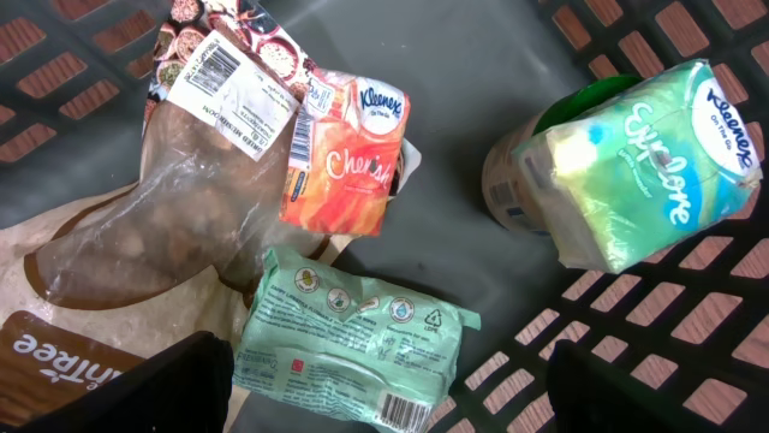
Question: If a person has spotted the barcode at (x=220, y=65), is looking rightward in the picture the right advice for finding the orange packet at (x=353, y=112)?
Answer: yes

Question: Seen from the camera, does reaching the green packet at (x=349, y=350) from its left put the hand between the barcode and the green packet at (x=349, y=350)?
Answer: yes

